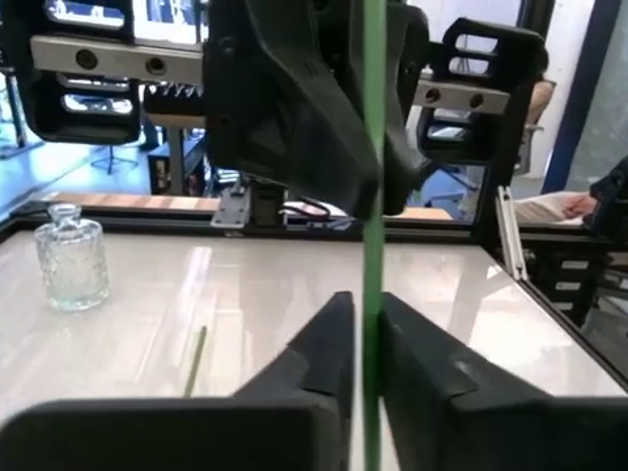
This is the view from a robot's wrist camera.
depth reading for the spot at pixel [199, 245] = 63.5 centimeters
depth at the spot at pixel [357, 51] = 12.5 centimeters
larger camera distance the spot at pixel [289, 203] or the spot at pixel [556, 153] = the spot at pixel [556, 153]
depth reading for the spot at pixel [381, 151] = 9.5 centimeters
the spot at pixel [242, 121] z distance from camera = 13.7 centimeters
